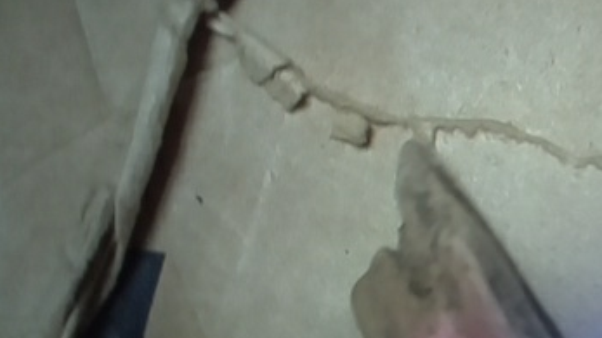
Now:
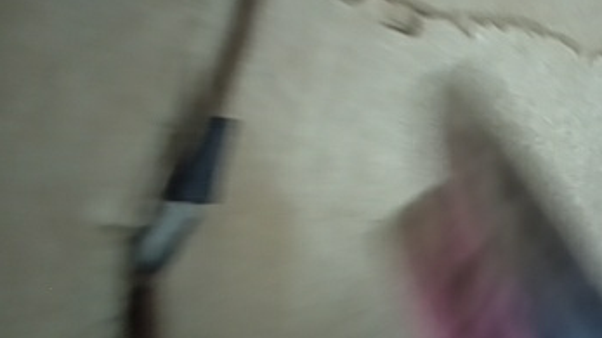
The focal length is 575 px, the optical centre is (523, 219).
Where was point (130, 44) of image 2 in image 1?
[57, 164]
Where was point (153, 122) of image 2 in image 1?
[77, 255]
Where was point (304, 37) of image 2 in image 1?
[241, 153]
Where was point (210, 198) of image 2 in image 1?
out of view
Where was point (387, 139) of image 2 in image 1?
[335, 275]
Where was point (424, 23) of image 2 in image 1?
[378, 133]
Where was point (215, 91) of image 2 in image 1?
[141, 221]
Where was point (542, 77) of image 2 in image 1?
[518, 195]
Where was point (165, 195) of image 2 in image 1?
out of view
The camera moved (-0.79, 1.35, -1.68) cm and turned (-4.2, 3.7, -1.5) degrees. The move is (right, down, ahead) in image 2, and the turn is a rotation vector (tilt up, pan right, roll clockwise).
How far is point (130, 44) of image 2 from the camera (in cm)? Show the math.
Match in image 1: (57, 164)
Lens distortion: too large to triangulate
Estimated depth ~ 9.0 cm
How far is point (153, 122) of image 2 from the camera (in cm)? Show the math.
Match in image 1: (77, 255)
Lens distortion: too large to triangulate
Estimated depth ~ 8.8 cm
